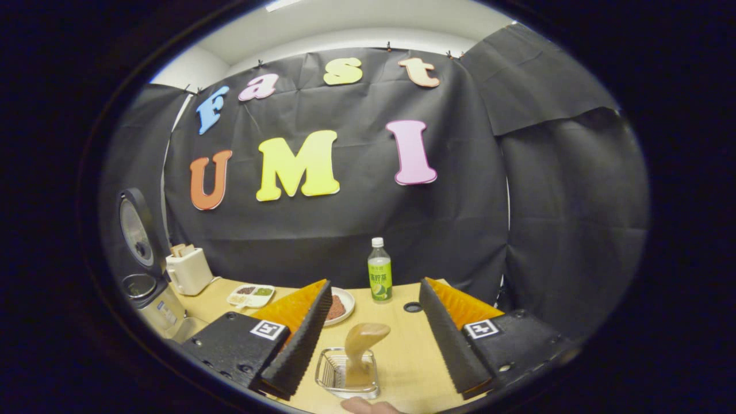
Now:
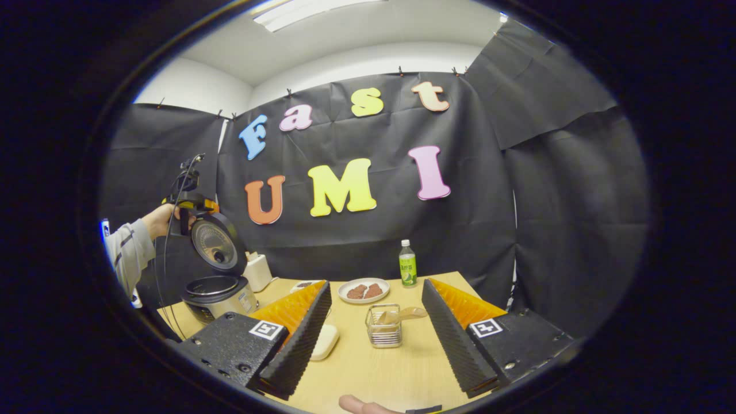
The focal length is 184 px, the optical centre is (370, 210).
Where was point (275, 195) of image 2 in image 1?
[219, 173]
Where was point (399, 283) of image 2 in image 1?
[368, 296]
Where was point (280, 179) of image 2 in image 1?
[226, 155]
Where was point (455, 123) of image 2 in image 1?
[445, 101]
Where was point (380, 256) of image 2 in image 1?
[343, 257]
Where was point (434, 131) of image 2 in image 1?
[421, 106]
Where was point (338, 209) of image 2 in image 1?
[290, 192]
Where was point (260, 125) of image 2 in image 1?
[219, 97]
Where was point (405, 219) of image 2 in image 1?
[376, 209]
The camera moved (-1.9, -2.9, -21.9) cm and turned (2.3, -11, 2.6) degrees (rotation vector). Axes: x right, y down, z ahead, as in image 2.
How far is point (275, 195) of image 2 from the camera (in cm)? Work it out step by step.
Match in image 1: (219, 173)
Lens distortion: too large to triangulate
Depth ≈ 98.4 cm
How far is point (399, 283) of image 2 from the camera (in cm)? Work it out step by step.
Match in image 1: (368, 296)
Lens distortion: too large to triangulate
Depth ≈ 71.4 cm
